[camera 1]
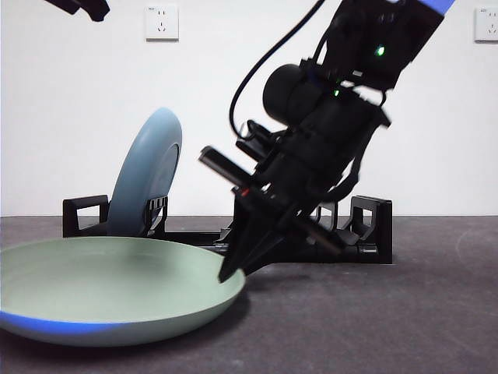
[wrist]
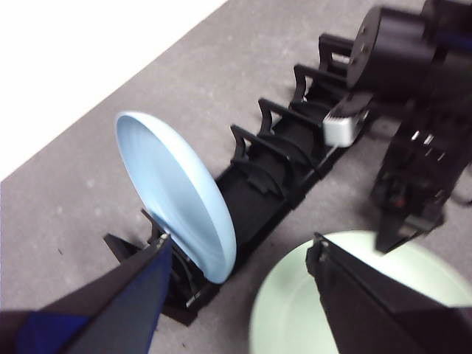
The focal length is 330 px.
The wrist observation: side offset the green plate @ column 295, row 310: right 5.1 centimeters
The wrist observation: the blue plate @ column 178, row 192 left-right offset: left 7.6 centimeters
